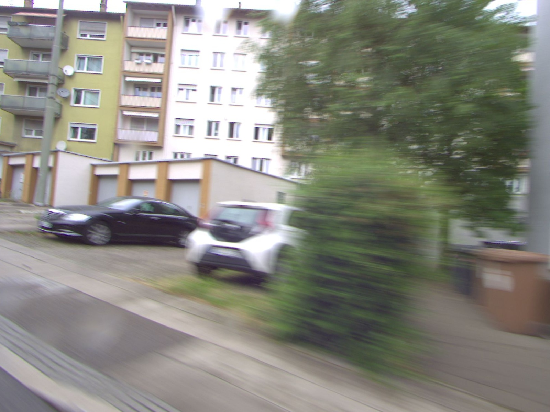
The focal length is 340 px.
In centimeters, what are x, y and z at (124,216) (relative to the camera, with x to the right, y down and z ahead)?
(-423, 29, 989)

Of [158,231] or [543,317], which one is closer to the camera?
[543,317]

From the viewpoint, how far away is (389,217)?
3.24 meters

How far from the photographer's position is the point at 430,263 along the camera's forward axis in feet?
10.4

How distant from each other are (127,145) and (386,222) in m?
28.8

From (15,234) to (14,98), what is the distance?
24.7 meters

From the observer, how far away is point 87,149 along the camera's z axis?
29.0 metres

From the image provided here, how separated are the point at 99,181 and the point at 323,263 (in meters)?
21.0

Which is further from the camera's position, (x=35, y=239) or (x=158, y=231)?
(x=158, y=231)

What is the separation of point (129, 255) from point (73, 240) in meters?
2.51

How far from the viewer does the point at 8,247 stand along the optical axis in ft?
24.1

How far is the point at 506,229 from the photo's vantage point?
848 cm

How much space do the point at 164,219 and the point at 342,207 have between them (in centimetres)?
874

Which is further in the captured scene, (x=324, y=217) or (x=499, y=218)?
(x=499, y=218)

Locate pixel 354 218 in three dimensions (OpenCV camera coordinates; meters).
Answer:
(0.79, 0.12, 3.31)

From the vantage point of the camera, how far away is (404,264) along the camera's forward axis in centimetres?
318

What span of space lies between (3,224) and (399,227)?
39.7ft

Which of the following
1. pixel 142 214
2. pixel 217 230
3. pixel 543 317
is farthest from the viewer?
pixel 142 214

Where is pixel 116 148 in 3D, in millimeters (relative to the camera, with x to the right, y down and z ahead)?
(-12772, -4463, 28492)

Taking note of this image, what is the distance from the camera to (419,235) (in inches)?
126

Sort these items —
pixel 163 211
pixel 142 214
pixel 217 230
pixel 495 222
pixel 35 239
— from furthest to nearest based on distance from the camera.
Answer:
pixel 163 211 → pixel 142 214 → pixel 35 239 → pixel 495 222 → pixel 217 230

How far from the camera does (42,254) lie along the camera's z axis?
7.05 meters

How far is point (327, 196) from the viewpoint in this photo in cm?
346
